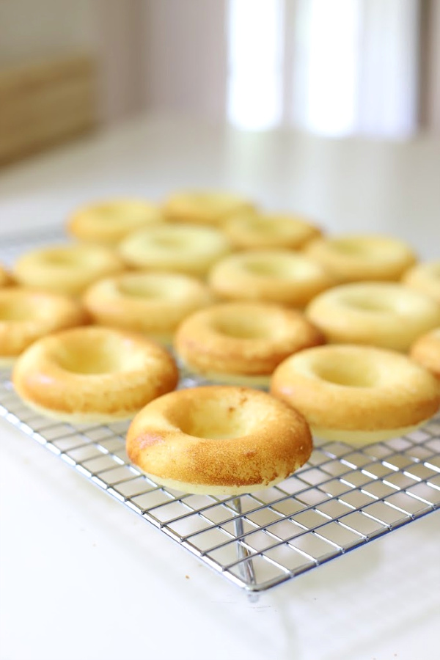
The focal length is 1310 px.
How long is it, the pale donut at [218, 440], in m? Tell me briefly.
Probably 0.075 meters.

